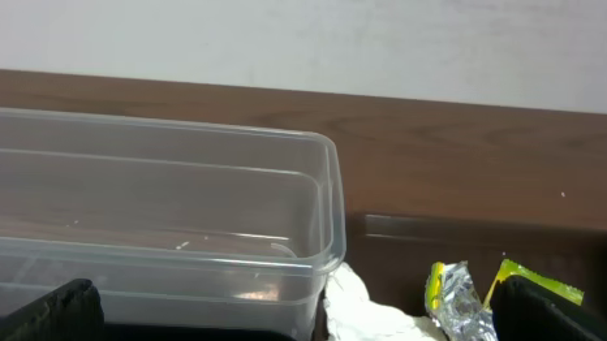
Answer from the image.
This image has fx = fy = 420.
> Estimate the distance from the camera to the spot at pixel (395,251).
351 mm
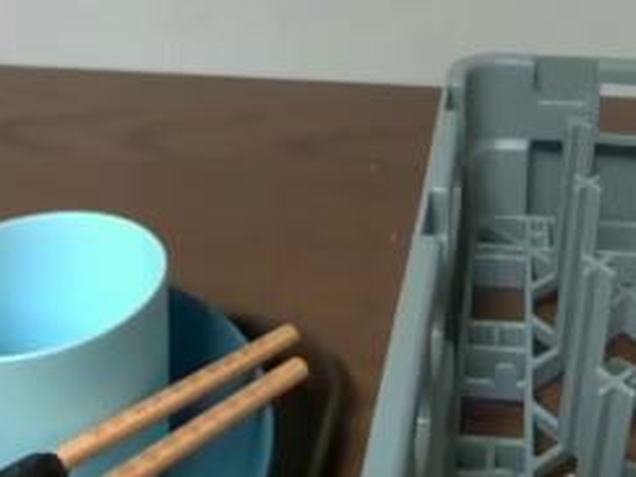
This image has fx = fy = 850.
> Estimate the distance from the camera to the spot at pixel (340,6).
582 mm
